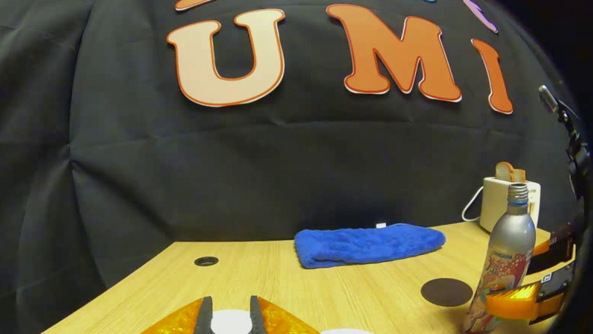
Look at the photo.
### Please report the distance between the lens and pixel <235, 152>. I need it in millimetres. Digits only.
589

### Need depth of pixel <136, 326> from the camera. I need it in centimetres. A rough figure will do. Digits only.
20

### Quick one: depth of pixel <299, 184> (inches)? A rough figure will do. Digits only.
24

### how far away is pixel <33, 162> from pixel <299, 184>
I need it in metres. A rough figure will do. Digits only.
0.68

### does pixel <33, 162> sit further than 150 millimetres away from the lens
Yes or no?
Yes.

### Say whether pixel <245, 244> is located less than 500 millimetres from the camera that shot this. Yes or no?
No.

